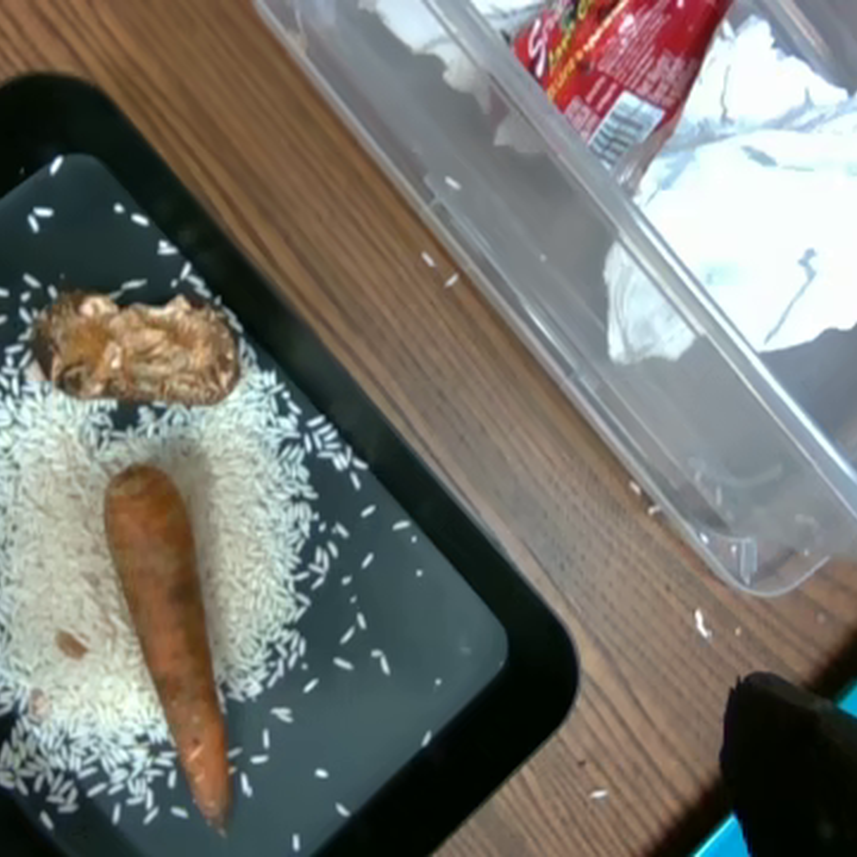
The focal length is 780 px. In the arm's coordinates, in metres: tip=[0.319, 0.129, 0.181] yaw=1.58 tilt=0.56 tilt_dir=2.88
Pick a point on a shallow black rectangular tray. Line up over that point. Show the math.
Shallow black rectangular tray: at (48, 117)
Where the gripper would land: (272, 569)
Offset right in the picture ≈ -0.078 m
Offset up in the picture ≈ 0.152 m
Picture right, in the arm's axes = (cos(yaw), sin(yaw)) = (cos(1.58), sin(1.58)) = (-0.009, 1.000)
Picture up, in the arm's axes = (-sin(yaw), cos(yaw)) = (-1.000, -0.009)
Move = offset right × picture right + offset up × picture up = -0.078 × (-0.009, 1.000) + 0.152 × (-1.000, -0.009) = (-0.151, -0.079) m
Goal = tip + move = (0.319, 0.129) + (-0.151, -0.079) = (0.168, 0.050) m
Distance to move = √((-0.151)² + (-0.079)²) = 0.170 m
Lined up already (within 0.02 m)? 0.170 ≥ 0.02, so no
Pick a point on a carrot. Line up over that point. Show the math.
Carrot: at (148, 524)
Where the gripper would land: (272, 569)
Offset right in the picture ≈ -0.040 m
Offset up in the picture ≈ 0.017 m
Picture right, in the arm's axes = (cos(yaw), sin(yaw)) = (cos(1.58), sin(1.58)) = (-0.009, 1.000)
Picture up, in the arm's axes = (-sin(yaw), cos(yaw)) = (-1.000, -0.009)
Move = offset right × picture right + offset up × picture up = -0.040 × (-0.009, 1.000) + 0.017 × (-1.000, -0.009) = (-0.017, -0.040) m
Goal = tip + move = (0.319, 0.129) + (-0.017, -0.040) = (0.302, 0.089) m
Distance to move = √((-0.017)² + (-0.040)²) = 0.043 m
Lined up already (within 0.02 m)? 0.043 ≥ 0.02, so no
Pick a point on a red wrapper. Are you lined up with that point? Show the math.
Red wrapper: at (612, 51)
Where the gripper would land: (272, 569)
Offset right in the picture ≈ 0.120 m
Offset up in the picture ≈ 0.189 m
Picture right, in the arm's axes = (cos(yaw), sin(yaw)) = (cos(1.58), sin(1.58)) = (-0.009, 1.000)
Picture up, in the arm's axes = (-sin(yaw), cos(yaw)) = (-1.000, -0.009)
Move = offset right × picture right + offset up × picture up = 0.120 × (-0.009, 1.000) + 0.189 × (-1.000, -0.009) = (-0.190, 0.118) m
Goal = tip + move = (0.319, 0.129) + (-0.190, 0.118) = (0.129, 0.247) m
Distance to move = √((-0.190)² + 0.118²) = 0.224 m
Lined up (within 0.02 m)? 0.224 ≥ 0.02, so no
